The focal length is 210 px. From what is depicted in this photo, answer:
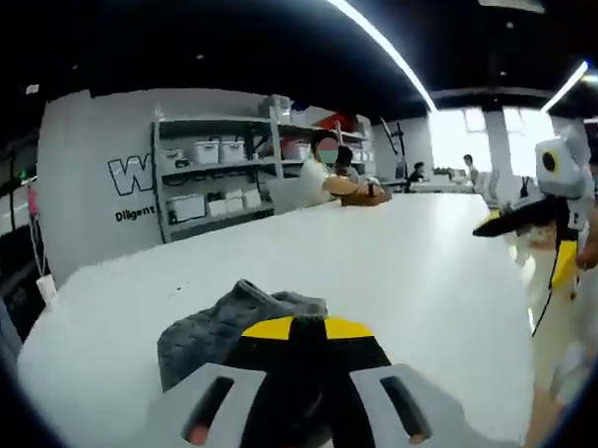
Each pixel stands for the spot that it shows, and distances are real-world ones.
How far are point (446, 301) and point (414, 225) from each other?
19.07 inches

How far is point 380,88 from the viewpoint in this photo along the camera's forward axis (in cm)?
362.0

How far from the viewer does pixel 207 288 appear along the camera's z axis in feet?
1.292

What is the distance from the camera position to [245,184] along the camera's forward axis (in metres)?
3.025

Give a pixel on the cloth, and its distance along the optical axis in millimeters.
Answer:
(213, 329), 181 millimeters

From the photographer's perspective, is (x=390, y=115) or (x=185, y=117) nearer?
(x=185, y=117)

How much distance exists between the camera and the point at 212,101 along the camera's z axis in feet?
8.159

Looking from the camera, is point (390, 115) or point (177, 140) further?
point (390, 115)

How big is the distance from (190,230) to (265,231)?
6.307 ft

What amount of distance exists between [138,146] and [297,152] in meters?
2.294

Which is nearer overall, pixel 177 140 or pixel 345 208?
pixel 345 208

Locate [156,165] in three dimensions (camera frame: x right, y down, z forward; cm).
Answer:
(-134.9, -55.4, 158.3)

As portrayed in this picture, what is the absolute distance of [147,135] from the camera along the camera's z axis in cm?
191.1

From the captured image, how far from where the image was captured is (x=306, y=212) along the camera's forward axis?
1.308 m

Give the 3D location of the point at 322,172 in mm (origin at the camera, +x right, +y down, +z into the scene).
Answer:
(176, -395, 1555)

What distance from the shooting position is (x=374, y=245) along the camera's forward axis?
54.2 centimetres

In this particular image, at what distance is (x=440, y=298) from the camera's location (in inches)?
9.96

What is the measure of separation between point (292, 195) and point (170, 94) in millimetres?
2269
